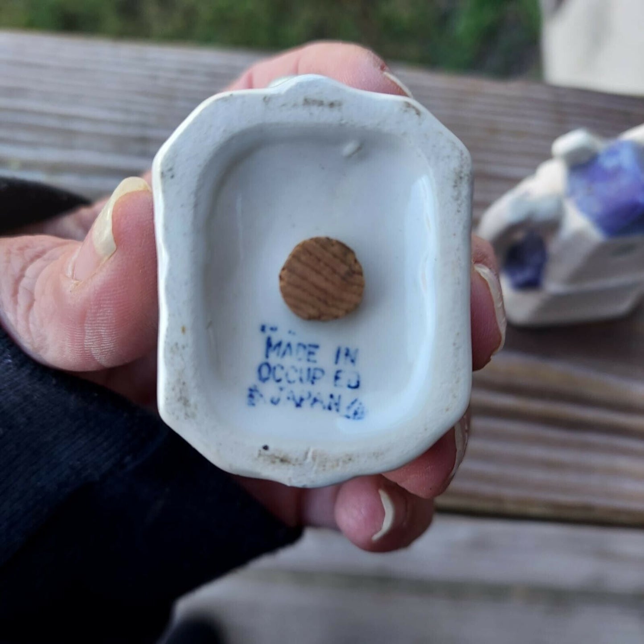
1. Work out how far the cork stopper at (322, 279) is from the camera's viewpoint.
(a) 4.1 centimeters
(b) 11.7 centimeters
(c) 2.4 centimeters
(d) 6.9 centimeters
b
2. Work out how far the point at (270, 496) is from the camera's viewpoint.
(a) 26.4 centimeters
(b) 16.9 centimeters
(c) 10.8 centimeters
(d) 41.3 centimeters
b
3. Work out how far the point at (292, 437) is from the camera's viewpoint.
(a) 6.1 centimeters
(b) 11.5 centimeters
b
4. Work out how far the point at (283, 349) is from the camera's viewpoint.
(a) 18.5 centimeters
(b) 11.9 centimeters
b
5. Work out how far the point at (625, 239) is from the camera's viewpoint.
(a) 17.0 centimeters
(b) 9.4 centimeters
a
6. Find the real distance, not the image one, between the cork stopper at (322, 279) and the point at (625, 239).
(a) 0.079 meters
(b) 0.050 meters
a
